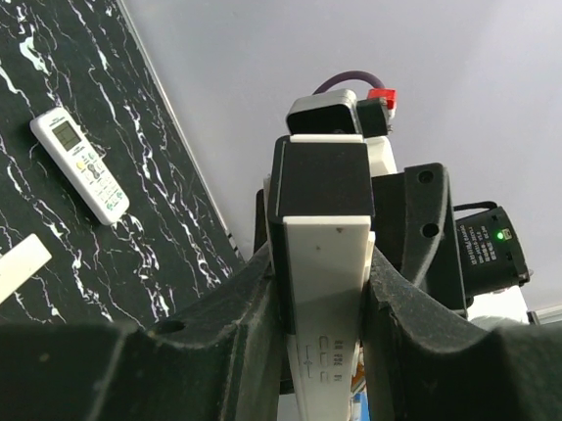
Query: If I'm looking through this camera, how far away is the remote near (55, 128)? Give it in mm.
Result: It's roughly 427 mm from the lens.
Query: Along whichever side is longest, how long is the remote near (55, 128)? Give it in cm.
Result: About 13.1 cm, I think.
